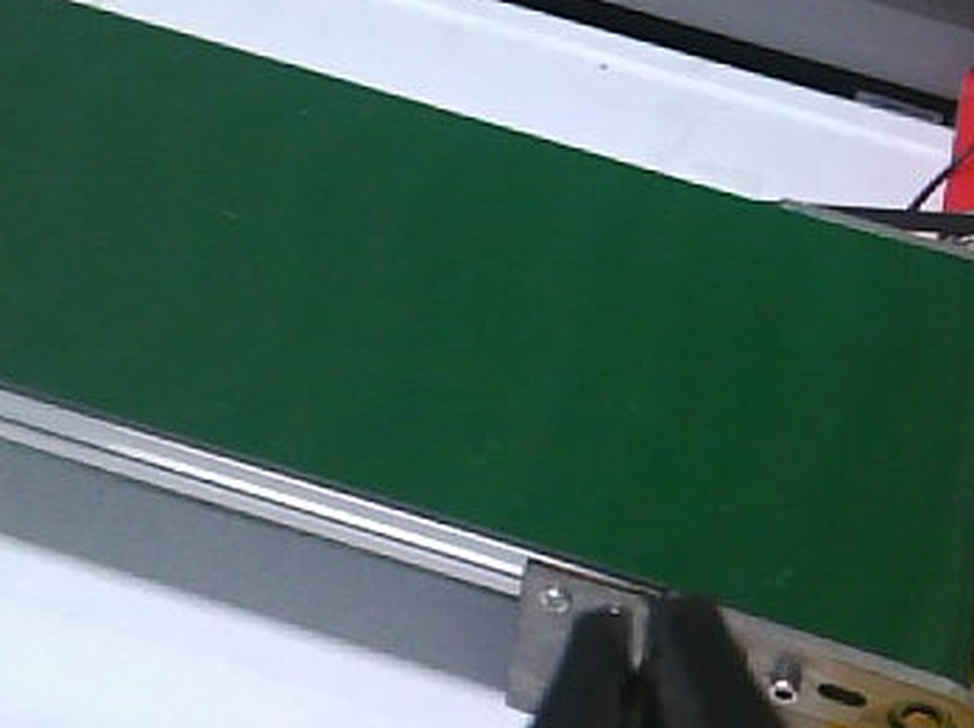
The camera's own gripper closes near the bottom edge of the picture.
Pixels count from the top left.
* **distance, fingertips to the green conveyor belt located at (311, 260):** 290 mm
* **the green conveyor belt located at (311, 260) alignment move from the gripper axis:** left 95 mm; down 44 mm
